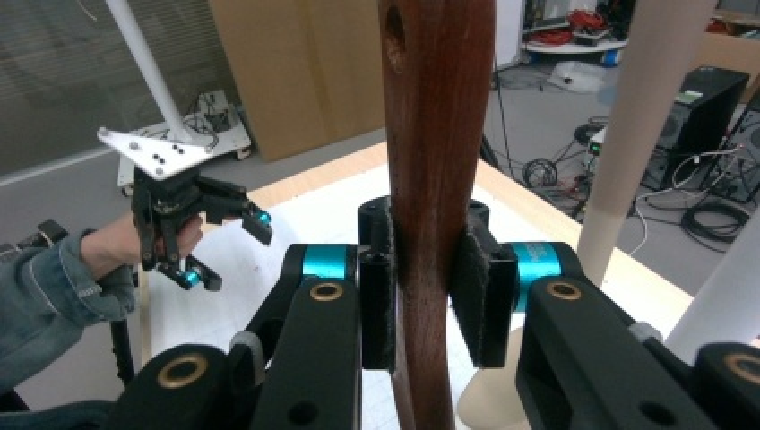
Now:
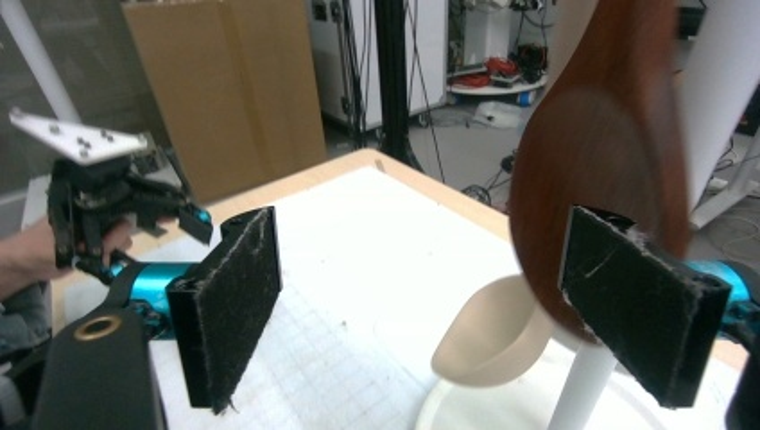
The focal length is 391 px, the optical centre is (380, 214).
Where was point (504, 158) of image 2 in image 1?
[578, 128]
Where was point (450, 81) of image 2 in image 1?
[526, 38]
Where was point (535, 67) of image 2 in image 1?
[626, 21]
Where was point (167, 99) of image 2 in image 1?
[238, 60]
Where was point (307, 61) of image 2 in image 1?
[374, 20]
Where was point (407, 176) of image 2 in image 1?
hidden
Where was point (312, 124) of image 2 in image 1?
[376, 85]
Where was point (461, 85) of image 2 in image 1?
[538, 42]
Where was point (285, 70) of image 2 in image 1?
[351, 29]
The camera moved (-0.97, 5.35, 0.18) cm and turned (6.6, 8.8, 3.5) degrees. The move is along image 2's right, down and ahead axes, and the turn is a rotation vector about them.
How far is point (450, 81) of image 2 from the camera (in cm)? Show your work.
In image 1: (526, 38)
Lens distortion: small
Corrected for the turn = (526, 38) rotated by (-6.6, -8.8, -3.5) degrees = (447, 90)
Parallax in y = 90 - 81 = 9 px, too small to triangulate
Estimated depth ≈ 290.3 cm
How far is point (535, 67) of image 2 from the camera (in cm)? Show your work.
In image 1: (626, 21)
Lens distortion: small
Corrected for the turn = (626, 21) rotated by (-6.6, -8.8, -3.5) degrees = (531, 75)
Parallax in y = 75 - 67 = 8 px, too small to triangulate
Estimated depth ≈ 300.6 cm
